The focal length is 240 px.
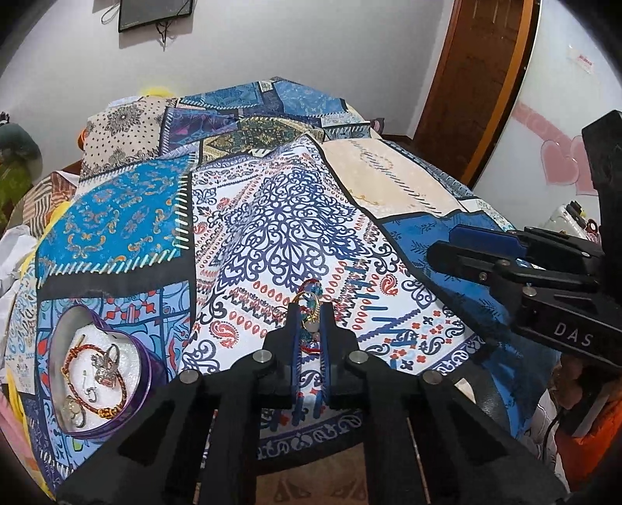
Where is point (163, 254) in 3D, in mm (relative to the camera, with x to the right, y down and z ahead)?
(-138, 4, 193)

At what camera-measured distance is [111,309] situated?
0.148 meters

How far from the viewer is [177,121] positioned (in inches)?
17.90

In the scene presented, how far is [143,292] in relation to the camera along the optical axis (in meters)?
0.167

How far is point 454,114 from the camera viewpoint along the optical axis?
56.19 inches

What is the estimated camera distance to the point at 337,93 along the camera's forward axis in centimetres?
143.4

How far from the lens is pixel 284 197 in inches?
7.56

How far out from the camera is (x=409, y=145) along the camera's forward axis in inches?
79.05

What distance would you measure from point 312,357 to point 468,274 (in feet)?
0.305

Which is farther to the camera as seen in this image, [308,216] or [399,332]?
[308,216]

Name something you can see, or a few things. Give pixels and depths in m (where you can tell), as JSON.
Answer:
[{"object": "patchwork bedspread", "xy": [280, 217], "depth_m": 0.177}, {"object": "purple heart-shaped tin", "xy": [145, 373], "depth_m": 0.100}, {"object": "red-and-gold bracelet", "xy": [72, 363]}]

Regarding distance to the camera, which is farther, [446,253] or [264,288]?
[264,288]

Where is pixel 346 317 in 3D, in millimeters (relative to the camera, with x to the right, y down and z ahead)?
(21, 39, 136)

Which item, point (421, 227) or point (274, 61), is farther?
point (274, 61)

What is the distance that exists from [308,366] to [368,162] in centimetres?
29.6

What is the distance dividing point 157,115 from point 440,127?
2.018m

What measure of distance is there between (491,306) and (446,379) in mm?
93

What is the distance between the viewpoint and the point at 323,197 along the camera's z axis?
8.14 inches
